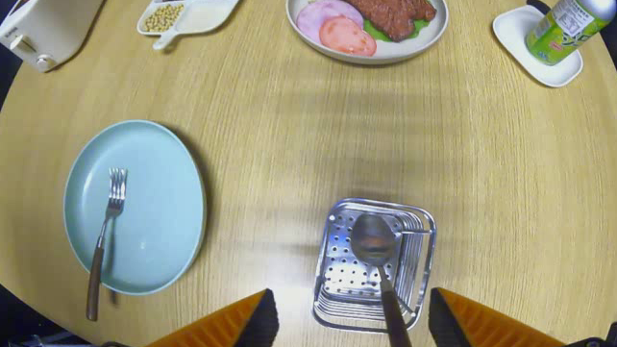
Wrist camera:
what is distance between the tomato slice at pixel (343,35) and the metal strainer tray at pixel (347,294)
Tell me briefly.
Approximately 313 millimeters.
